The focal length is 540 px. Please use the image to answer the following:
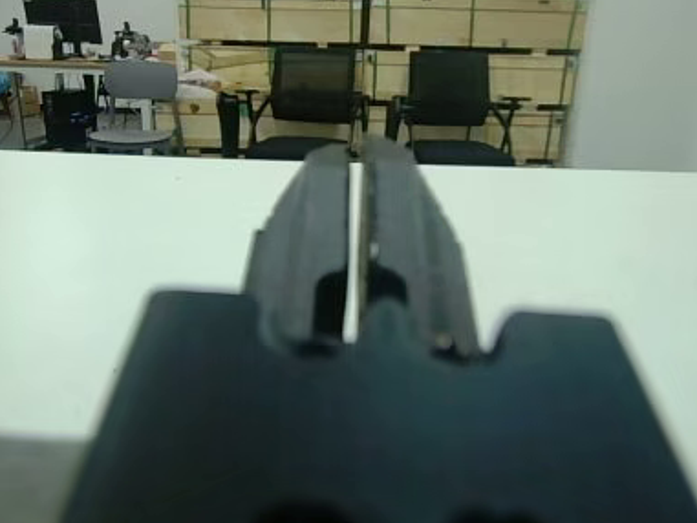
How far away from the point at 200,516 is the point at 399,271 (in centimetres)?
3.9

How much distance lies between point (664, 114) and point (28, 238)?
108.84 inches

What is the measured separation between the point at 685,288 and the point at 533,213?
6.49 inches

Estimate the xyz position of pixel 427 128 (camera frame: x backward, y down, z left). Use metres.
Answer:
(-2.756, -0.691, -0.410)

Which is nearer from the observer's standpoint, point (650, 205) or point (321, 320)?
point (321, 320)

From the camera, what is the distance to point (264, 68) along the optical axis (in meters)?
2.867

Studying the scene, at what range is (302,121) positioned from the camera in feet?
9.161

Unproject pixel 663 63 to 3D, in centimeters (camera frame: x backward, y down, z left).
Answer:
(-237.1, -89.9, -142.7)

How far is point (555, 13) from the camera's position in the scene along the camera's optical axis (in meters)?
2.478

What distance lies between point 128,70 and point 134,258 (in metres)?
2.120

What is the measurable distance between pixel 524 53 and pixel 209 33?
1674 mm

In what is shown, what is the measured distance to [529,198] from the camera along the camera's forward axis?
21.51 inches

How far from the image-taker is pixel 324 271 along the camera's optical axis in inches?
2.93

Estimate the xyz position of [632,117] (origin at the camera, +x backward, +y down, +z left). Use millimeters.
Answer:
(-2477, -672, -1327)

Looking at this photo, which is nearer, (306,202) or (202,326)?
(202,326)

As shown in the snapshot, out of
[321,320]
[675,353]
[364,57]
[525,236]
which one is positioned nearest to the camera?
[321,320]

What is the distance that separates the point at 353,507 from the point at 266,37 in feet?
10.122

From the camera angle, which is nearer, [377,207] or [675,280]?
[377,207]

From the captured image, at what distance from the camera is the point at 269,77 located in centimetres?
284.6

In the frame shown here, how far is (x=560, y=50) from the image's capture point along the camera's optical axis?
254.3cm

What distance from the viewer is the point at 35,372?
0.817ft

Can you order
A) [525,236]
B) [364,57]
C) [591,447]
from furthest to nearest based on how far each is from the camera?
[364,57]
[525,236]
[591,447]

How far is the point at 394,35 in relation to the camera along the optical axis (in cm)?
275.7
